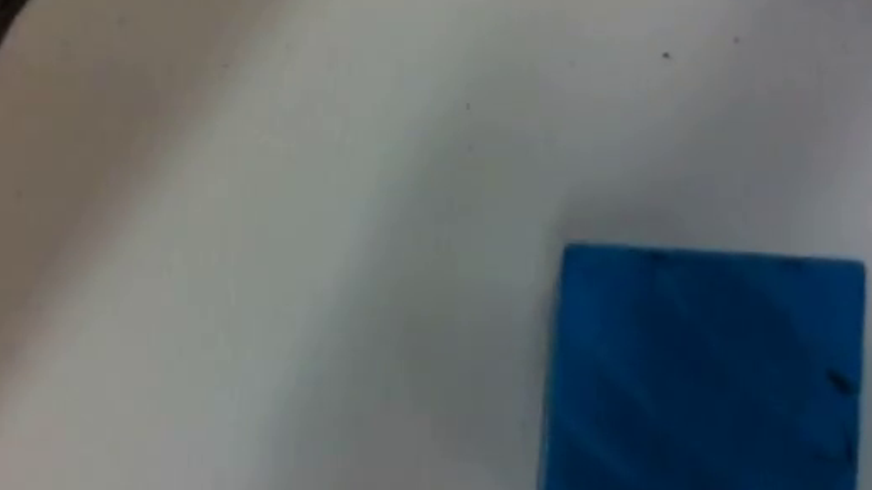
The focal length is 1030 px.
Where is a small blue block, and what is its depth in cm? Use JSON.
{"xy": [705, 387], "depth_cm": 17.0}
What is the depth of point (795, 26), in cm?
22.7
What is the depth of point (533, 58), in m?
0.232
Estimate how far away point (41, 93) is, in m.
0.242
